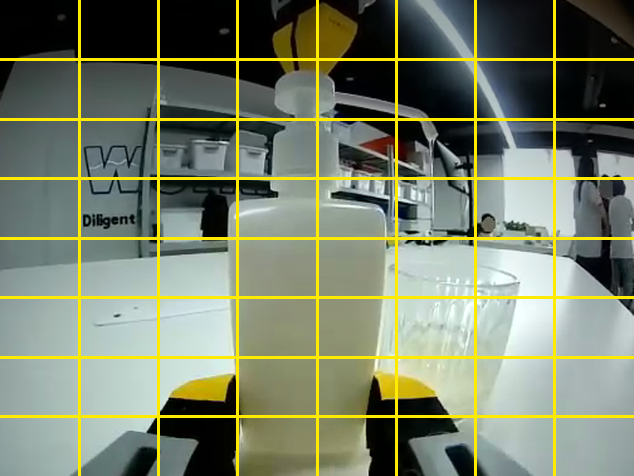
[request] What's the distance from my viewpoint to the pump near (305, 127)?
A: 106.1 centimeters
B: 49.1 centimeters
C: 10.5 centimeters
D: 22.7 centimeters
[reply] C: 10.5 centimeters
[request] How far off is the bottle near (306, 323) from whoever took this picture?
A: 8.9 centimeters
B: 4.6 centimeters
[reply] A: 8.9 centimeters
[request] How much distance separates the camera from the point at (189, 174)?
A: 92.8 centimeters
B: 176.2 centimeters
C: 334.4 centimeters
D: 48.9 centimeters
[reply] B: 176.2 centimeters
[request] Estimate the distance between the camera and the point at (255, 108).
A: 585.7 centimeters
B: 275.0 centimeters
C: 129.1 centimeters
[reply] B: 275.0 centimeters
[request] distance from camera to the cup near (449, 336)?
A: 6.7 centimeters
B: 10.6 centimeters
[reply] B: 10.6 centimeters
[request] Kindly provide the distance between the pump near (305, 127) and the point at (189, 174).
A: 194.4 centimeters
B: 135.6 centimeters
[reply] A: 194.4 centimeters
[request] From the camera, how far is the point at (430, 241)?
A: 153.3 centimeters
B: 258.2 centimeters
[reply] A: 153.3 centimeters
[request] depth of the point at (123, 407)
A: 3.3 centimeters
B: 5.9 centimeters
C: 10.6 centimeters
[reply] C: 10.6 centimeters
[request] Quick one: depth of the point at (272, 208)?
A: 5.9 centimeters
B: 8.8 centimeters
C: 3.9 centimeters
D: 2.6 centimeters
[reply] B: 8.8 centimeters
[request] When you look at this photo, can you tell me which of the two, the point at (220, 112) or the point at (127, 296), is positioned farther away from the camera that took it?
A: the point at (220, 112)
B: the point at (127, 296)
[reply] A: the point at (220, 112)
